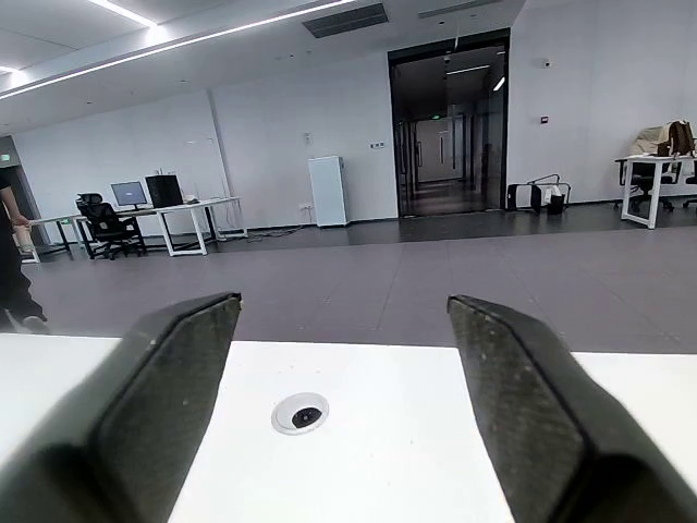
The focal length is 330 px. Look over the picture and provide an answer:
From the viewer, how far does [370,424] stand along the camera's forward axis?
0.976 feet

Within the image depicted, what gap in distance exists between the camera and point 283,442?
11.33 inches

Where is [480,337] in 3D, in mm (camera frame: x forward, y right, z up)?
(81, 33, -14)

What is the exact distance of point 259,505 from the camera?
23.6 centimetres

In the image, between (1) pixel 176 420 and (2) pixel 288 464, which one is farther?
(2) pixel 288 464

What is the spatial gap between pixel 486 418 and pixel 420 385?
0.897 ft

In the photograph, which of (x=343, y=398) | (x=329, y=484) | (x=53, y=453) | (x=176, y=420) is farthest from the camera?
(x=343, y=398)

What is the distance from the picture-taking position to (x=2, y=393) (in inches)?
16.14

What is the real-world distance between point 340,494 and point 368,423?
69 mm

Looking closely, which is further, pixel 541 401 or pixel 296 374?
pixel 296 374

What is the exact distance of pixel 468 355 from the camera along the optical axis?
8.8cm

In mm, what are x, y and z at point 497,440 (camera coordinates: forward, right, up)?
(75, 34, -36)

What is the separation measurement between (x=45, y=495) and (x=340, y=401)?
303mm

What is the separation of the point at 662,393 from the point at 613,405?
0.328 metres

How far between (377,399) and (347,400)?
0.029m

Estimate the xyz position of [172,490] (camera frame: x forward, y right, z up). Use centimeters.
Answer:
(6.7, -3.5, -4.2)

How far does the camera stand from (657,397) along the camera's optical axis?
278mm

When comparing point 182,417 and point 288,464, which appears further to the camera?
point 288,464

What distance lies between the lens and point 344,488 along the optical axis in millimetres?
241

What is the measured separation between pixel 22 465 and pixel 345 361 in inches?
14.21

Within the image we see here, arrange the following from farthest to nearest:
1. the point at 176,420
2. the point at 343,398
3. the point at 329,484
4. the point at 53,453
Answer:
the point at 343,398
the point at 329,484
the point at 176,420
the point at 53,453

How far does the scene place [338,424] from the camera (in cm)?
30.2

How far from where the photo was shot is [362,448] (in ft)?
0.897
